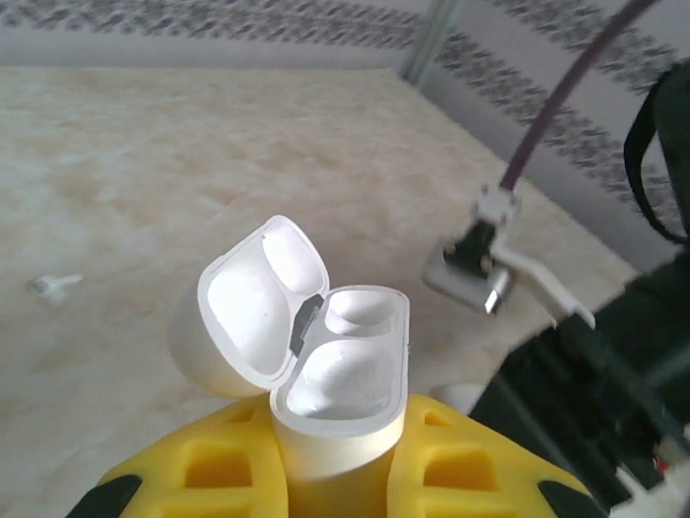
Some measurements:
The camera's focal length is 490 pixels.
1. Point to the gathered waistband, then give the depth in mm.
I don't see the gathered waistband anywhere in the frame.
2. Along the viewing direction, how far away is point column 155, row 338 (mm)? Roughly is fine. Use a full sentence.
The camera sees point column 155, row 338 at a depth of 341 millimeters.
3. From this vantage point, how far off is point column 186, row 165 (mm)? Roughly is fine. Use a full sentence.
The z-distance from the camera to point column 186, row 165 is 488 millimeters.
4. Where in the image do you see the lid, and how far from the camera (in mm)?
column 257, row 306, 84 millimeters
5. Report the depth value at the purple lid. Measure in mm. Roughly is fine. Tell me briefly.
This photo doesn't show any purple lid.
